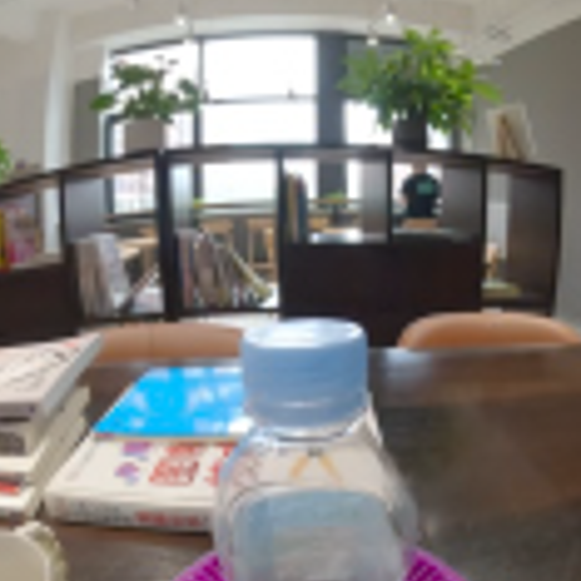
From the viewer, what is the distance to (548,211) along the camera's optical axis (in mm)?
1566

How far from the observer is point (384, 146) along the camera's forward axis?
1407mm

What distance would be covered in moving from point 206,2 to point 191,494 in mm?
6108

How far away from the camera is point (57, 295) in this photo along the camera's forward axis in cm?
141.1

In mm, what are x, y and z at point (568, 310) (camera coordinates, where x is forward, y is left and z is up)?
(3651, -2719, -87)

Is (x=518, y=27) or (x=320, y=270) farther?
(x=518, y=27)

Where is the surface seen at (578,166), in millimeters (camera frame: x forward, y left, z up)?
(3328, -2659, 1313)

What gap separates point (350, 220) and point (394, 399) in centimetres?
497.4

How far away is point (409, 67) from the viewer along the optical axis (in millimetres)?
1407

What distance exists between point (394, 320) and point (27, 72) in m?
5.814

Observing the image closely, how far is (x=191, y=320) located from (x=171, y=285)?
0.136 m

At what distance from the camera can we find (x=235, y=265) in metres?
1.542

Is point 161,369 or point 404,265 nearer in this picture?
point 161,369

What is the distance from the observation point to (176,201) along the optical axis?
1444 mm

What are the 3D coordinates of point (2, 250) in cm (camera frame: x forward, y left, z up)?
(140.0, 110.6, 20.5)

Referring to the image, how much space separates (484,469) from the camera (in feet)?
1.129

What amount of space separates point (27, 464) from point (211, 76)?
6.044 meters

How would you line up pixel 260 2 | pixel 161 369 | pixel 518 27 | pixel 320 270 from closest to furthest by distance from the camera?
pixel 161 369 → pixel 320 270 → pixel 518 27 → pixel 260 2

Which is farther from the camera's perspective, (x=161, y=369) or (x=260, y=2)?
(x=260, y=2)

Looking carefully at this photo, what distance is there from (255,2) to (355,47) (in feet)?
5.063

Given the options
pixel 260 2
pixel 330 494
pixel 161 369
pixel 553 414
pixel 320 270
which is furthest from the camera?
pixel 260 2

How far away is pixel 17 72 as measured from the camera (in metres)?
4.373

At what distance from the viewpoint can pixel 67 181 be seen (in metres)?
1.389
